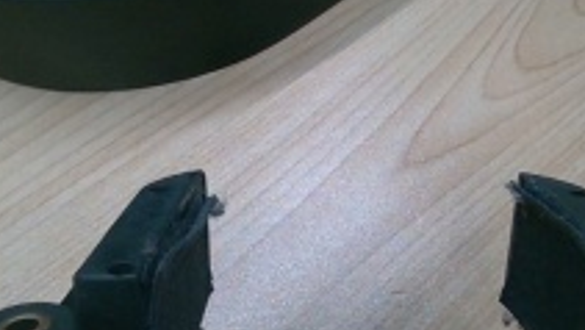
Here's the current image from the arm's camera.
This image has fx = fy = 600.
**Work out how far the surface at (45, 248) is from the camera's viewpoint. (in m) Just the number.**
0.136

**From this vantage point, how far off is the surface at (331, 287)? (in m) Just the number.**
0.125

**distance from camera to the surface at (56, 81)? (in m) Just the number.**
0.162

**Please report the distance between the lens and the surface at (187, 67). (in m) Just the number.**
0.162

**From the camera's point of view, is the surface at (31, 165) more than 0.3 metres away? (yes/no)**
no

